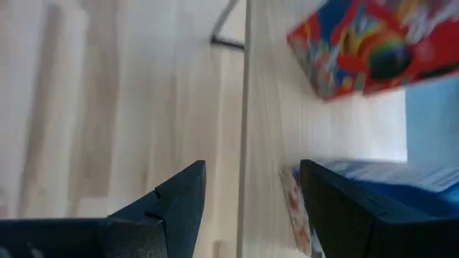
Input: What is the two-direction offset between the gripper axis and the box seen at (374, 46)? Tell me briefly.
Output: Move 8.4 cm right and 5.3 cm up.
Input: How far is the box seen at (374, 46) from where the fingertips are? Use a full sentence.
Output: The Euclidean distance from the gripper fingertips to the box seen at (374, 46) is 12.1 cm.
